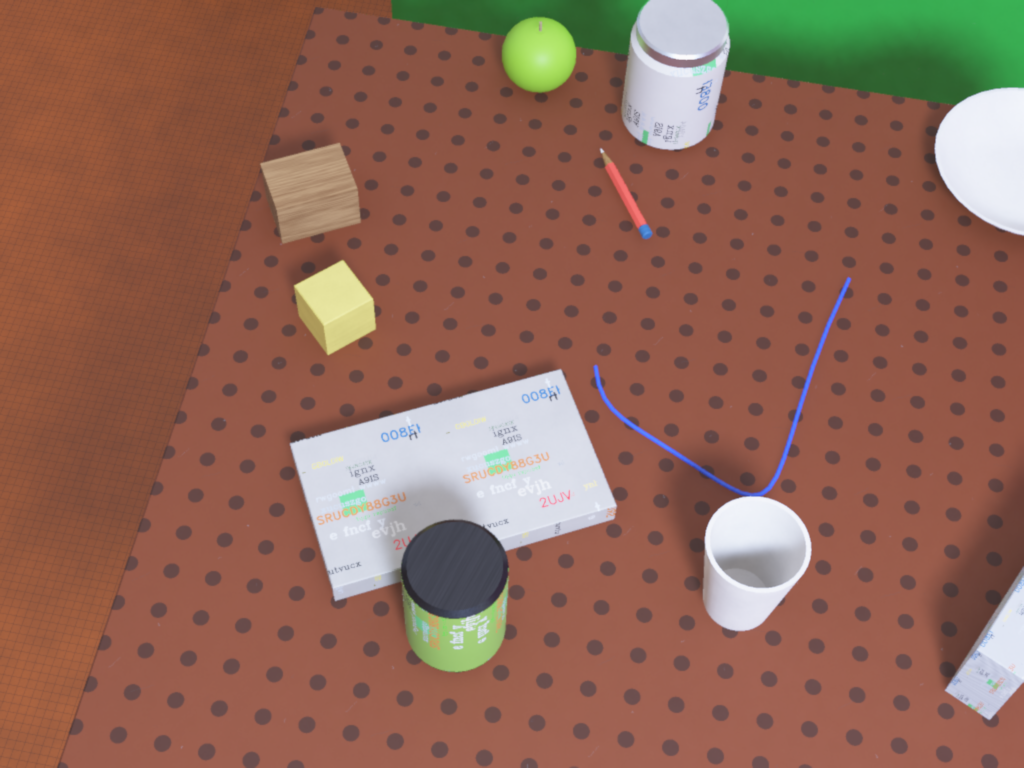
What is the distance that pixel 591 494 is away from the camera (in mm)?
1182

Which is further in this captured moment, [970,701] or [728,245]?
[728,245]

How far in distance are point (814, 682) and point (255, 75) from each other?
5.975 ft

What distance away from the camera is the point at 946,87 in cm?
185.0

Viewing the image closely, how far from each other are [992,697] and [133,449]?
58.63 inches

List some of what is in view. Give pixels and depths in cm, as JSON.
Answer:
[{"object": "box", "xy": [447, 471], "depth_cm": 118.8}]

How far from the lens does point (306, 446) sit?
1.196 metres

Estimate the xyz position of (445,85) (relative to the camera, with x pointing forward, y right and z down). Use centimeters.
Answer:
(142.1, -6.1, -27.4)

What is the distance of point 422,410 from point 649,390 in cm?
18.8

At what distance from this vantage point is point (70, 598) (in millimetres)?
2155

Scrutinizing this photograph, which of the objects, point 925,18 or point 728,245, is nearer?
point 728,245

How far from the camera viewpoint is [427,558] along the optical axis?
1057mm

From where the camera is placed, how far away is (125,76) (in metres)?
2.648

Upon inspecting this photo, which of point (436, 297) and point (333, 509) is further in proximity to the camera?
point (436, 297)

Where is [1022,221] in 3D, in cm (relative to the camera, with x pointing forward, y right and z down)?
(135.2, 44.6, -14.2)

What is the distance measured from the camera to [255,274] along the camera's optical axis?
51.49 inches

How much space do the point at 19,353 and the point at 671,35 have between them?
4.601 feet

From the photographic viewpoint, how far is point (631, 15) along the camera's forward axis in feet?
6.047
